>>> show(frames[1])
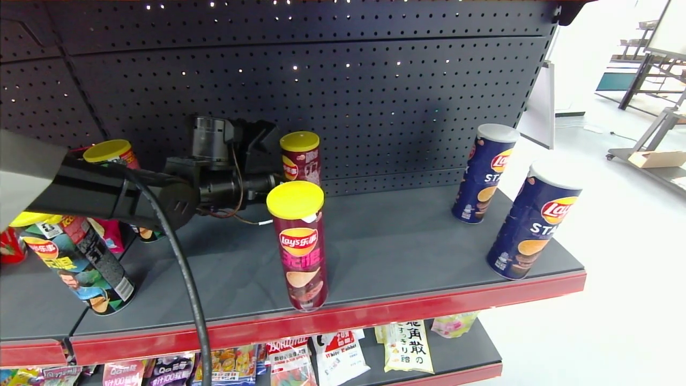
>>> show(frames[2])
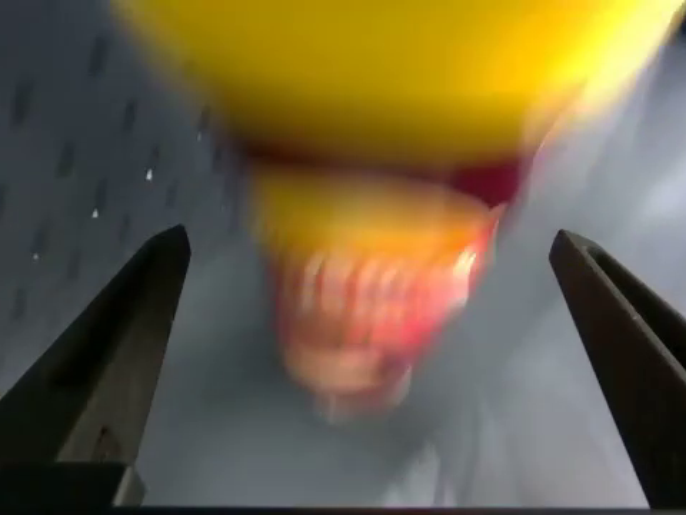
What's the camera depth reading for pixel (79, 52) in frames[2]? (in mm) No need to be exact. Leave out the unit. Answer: 167
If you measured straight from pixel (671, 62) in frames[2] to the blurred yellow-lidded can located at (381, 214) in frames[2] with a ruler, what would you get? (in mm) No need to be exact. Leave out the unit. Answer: 391
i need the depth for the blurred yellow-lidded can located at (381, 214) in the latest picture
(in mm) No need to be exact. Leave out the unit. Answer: 77
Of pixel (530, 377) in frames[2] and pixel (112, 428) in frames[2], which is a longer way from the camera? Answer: pixel (530, 377) in frames[2]
